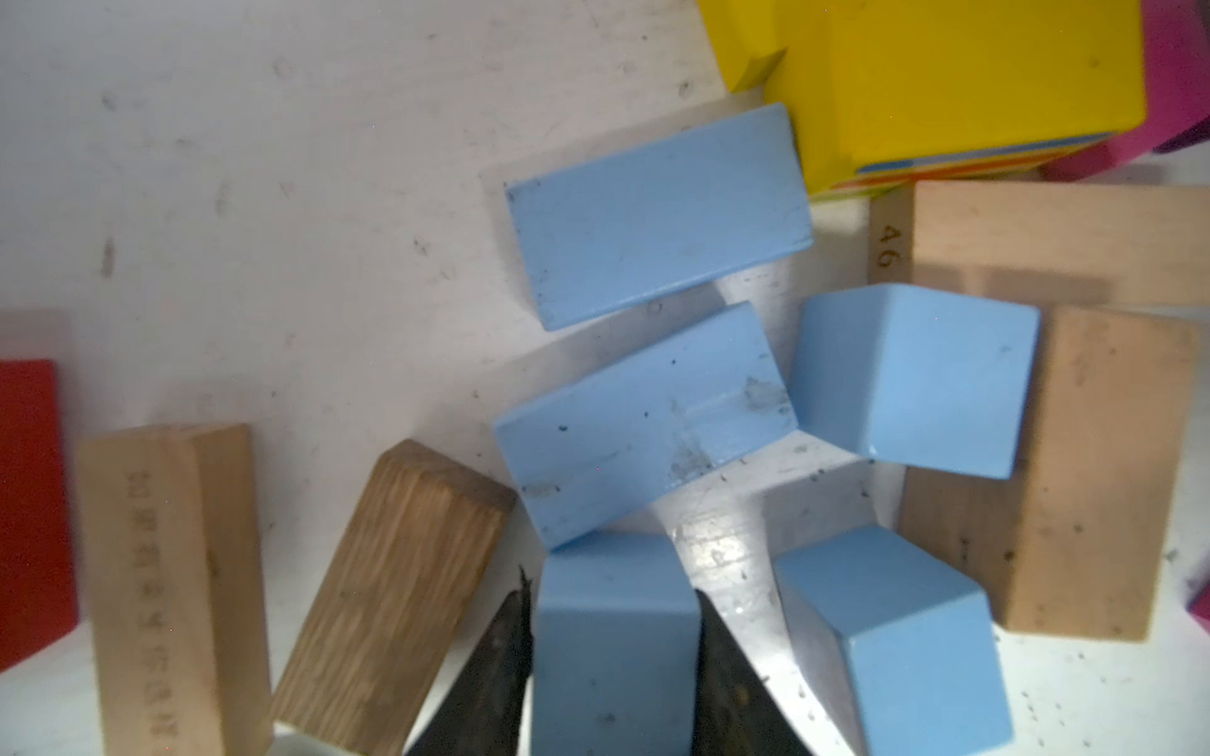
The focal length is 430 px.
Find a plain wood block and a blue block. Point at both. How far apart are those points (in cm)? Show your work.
Plain wood block: at (422, 533), depth ≈ 8.9 cm
Blue block: at (636, 224), depth ≈ 8.7 cm
Gap across the image ≈ 7.5 cm
Depth gap = 8.9 − 8.7 = 0.2 cm
Total distance = √(gap across the image² + depth gap²) = √(7.5² + 0.2²) = 7.5 cm
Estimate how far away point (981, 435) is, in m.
0.08
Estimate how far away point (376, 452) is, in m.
0.10
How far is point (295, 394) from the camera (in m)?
0.10
